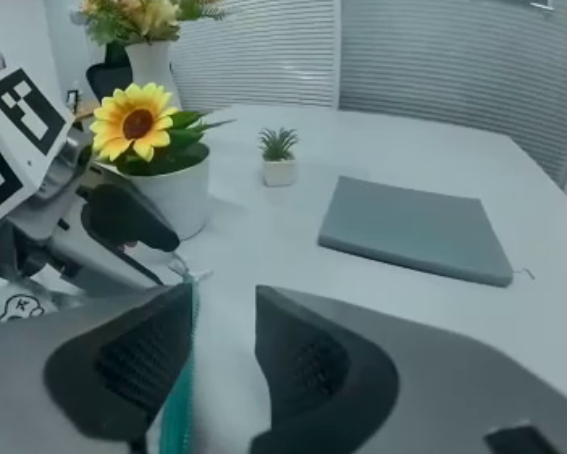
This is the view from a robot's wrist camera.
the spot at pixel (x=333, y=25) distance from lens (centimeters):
76
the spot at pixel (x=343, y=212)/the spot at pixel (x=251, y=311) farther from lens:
spot at pixel (x=343, y=212)
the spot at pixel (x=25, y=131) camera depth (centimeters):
8
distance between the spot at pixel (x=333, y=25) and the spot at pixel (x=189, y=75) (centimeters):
81
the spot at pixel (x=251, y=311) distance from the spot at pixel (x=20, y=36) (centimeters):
304
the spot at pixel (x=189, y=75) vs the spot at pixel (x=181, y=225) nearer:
spot at pixel (x=181, y=225)
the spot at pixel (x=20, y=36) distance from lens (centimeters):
96
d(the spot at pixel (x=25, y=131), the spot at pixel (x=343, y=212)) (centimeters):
31
